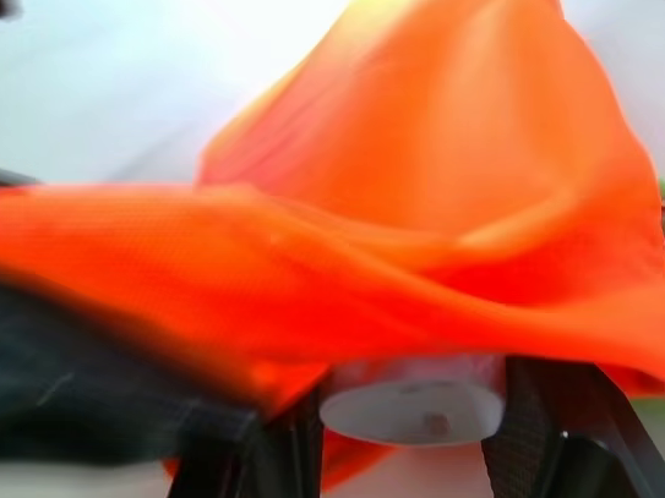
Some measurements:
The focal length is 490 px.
Tell me how far it is between point <473, 426> and point <150, 167>. (in metres) Roughly is fine. Return JSON.
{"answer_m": 0.19}
Where in the image can you see a white tube? Return JSON.
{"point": [414, 408]}
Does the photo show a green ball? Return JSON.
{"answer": false}
